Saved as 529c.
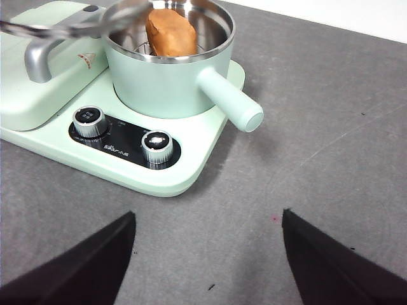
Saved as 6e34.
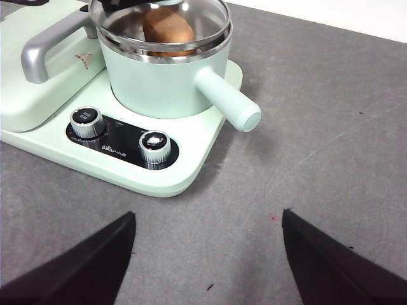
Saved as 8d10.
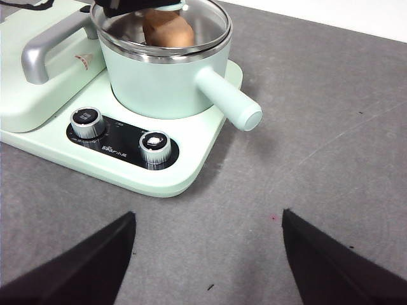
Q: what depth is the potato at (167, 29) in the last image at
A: Roughly 33.8cm from the viewpoint.
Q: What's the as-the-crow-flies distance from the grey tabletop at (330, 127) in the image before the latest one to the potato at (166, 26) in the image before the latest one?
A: It comes to 28.4cm.
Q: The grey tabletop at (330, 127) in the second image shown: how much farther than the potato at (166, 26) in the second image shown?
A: 10.8cm, approximately.
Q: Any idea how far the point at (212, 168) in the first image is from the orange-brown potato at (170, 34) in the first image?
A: About 17.4cm.
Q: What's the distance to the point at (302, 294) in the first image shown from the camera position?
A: The point at (302, 294) in the first image shown sits about 10.2cm away.
